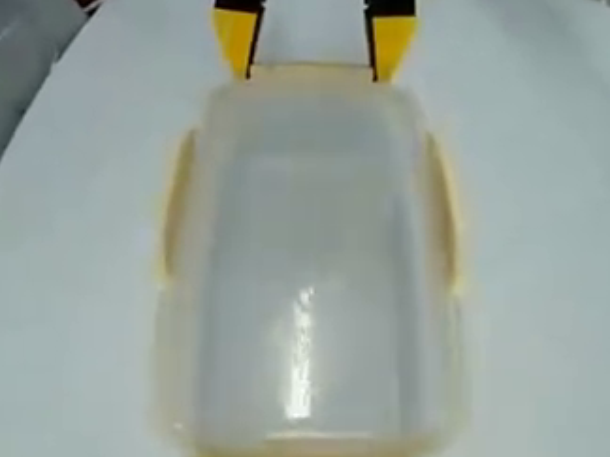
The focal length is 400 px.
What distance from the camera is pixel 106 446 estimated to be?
0.163m

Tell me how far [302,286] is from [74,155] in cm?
20.2

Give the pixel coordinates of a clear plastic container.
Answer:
(309,286)

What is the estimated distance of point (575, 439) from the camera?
16.4 cm

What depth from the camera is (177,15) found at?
1.201 ft

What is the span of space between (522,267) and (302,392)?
0.501 feet

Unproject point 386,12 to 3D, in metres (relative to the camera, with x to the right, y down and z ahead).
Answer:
(0.036, -0.098, 0.157)

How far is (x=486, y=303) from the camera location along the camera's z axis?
207 millimetres

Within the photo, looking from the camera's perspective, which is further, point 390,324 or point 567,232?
point 567,232

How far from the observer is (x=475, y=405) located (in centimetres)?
17.8

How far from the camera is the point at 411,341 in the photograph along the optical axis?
0.632 ft

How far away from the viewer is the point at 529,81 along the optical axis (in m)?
0.324

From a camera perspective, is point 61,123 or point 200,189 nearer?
point 200,189

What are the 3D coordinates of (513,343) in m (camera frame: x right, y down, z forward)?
(0.117, 0.060, 0.195)

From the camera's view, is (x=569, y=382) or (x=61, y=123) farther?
(x=61, y=123)

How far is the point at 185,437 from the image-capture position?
0.168 metres

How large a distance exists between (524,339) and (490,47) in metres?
0.300

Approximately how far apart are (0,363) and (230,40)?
0.225 metres
